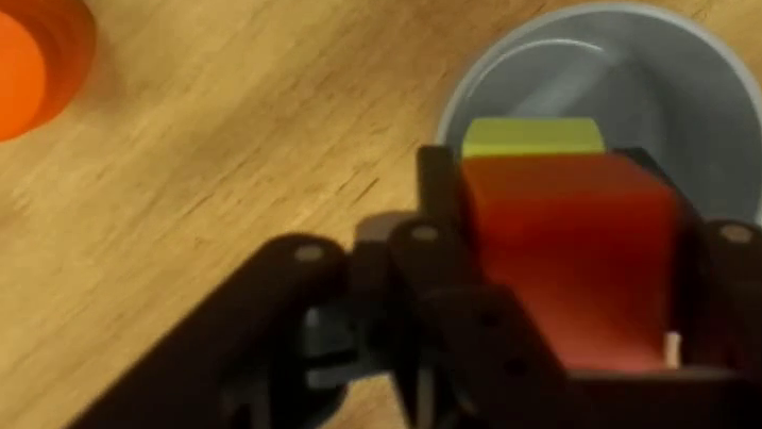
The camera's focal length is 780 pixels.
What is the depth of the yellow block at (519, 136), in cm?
16.6
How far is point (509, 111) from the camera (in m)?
0.247
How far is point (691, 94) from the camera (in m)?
0.218
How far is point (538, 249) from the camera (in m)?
0.129
